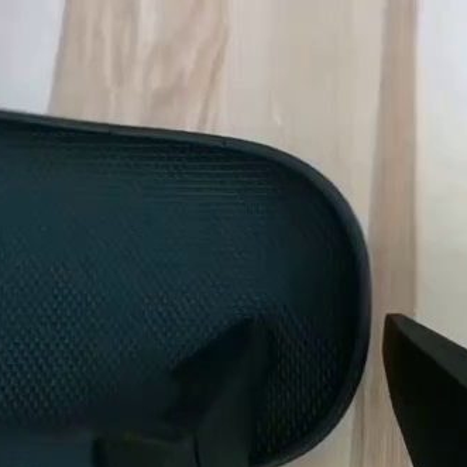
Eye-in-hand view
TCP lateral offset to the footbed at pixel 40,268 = left 6 cm
